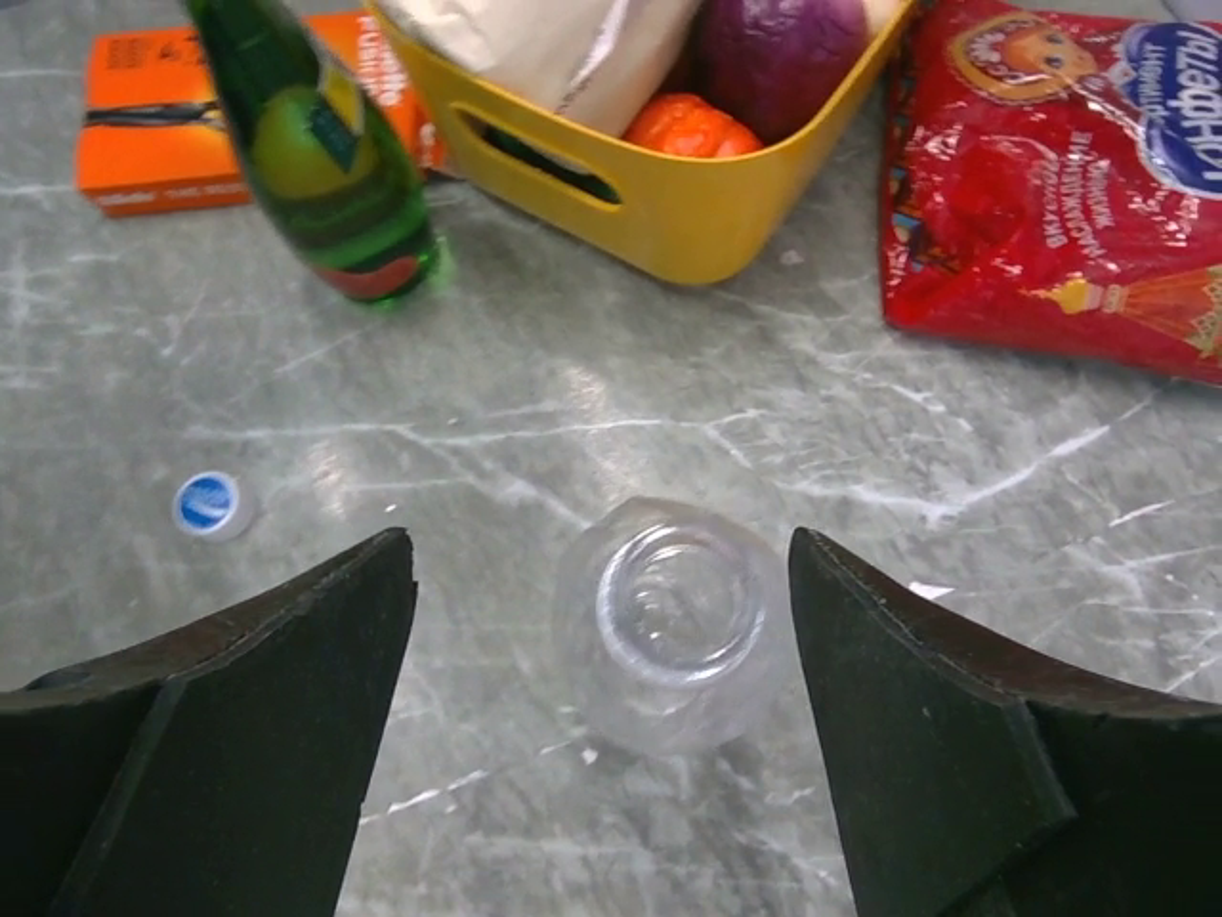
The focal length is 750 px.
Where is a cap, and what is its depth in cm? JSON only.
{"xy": [214, 511], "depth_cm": 33.6}
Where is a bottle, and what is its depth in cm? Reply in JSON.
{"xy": [329, 170], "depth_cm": 28.9}
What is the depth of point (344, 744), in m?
0.113
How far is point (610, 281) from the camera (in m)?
0.383
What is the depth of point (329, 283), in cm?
36.1
